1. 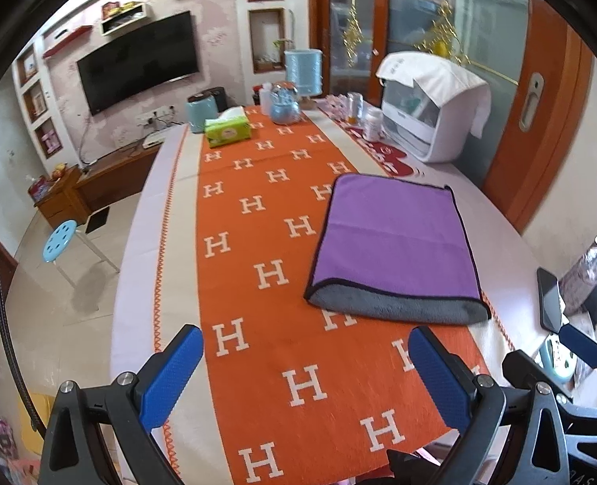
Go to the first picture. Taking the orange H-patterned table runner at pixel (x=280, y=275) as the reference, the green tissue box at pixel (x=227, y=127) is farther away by 275 mm.
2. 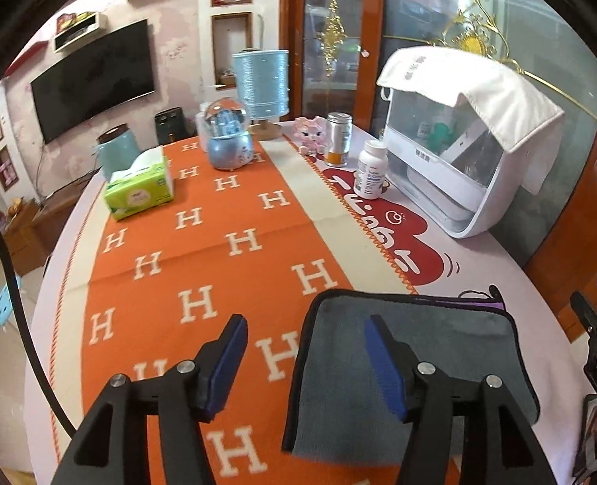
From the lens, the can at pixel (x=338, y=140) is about 468 mm away.
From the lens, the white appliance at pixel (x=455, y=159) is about 299 mm away.
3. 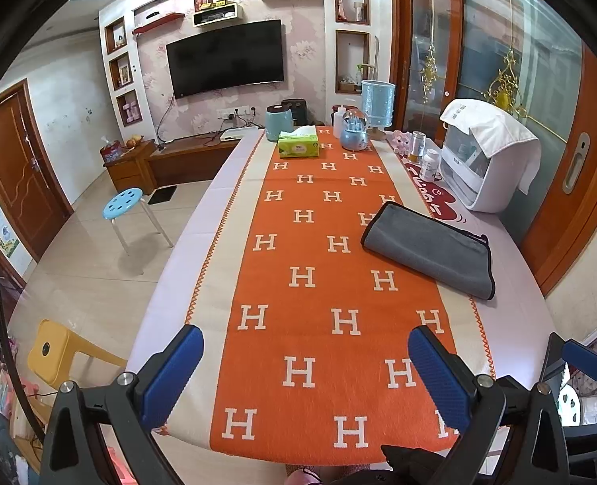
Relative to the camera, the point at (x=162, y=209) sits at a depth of 1939 mm.
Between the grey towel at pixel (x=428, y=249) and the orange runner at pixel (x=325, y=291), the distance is 240 mm.
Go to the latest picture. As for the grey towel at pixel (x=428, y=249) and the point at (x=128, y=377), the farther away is the grey towel at pixel (x=428, y=249).
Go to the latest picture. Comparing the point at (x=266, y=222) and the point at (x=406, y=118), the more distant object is the point at (x=406, y=118).
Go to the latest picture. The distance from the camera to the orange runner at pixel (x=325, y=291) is 410 mm.
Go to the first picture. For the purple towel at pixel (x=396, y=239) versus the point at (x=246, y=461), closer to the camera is the point at (x=246, y=461).
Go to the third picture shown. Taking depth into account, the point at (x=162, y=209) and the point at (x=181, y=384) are 2222 mm apart.
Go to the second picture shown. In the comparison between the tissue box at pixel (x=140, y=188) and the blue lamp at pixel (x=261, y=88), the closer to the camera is the tissue box.
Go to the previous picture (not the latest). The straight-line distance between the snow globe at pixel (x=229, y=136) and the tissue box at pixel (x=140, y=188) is 203 mm.
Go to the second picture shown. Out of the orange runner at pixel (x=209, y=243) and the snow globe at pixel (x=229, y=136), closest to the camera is the orange runner.
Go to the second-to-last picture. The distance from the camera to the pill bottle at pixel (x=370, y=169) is 382 mm.
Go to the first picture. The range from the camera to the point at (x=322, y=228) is 427 mm.
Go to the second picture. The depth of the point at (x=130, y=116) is 1390 mm.
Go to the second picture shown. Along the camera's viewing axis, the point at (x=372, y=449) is 149 mm out.
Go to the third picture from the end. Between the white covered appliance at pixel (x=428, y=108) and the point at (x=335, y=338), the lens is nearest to the point at (x=335, y=338).
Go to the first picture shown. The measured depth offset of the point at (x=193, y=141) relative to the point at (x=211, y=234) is 298 mm.
